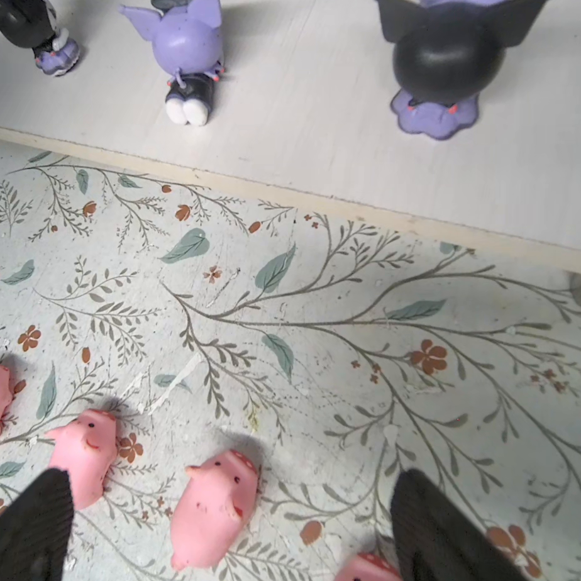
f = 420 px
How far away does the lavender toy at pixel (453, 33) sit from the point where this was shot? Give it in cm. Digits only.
14.0

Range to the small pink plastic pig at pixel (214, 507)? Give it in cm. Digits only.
18.7

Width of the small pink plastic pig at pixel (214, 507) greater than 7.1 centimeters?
No.

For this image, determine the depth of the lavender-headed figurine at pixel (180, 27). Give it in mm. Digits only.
200

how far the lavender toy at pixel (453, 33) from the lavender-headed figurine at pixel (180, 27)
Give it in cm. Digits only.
11.8

